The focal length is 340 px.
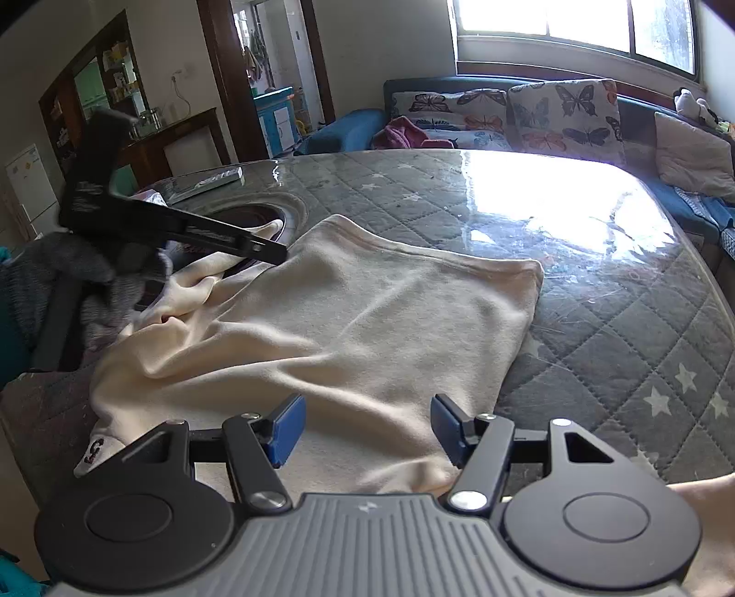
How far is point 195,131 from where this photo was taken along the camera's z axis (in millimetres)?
1919

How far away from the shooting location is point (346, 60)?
1.587 meters

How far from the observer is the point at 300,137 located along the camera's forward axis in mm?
3439

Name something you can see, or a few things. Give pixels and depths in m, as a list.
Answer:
- cream sweater (368, 331): 0.232 m
- remote (207, 182): 0.574 m
- small red logo (94, 453): 0.162 m
- round quilted table (620, 299): 0.220 m

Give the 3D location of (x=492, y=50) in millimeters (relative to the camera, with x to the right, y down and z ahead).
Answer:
(861, -1852, 1699)

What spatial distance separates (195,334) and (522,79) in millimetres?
1994

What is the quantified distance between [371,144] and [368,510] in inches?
63.53

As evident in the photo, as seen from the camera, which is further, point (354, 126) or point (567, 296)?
point (354, 126)

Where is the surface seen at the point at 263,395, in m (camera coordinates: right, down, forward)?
(-0.064, 0.047, 0.200)

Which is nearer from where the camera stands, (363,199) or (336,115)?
(363,199)

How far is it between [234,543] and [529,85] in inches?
73.93

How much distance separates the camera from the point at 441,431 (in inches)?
4.35

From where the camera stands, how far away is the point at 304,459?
0.169 metres

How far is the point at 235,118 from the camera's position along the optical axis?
6.849 ft

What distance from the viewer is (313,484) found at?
0.515 feet

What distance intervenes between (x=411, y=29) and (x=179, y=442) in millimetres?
2100

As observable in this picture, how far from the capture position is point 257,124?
2.264 m

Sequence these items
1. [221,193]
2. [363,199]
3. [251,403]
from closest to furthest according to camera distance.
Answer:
[251,403] < [363,199] < [221,193]
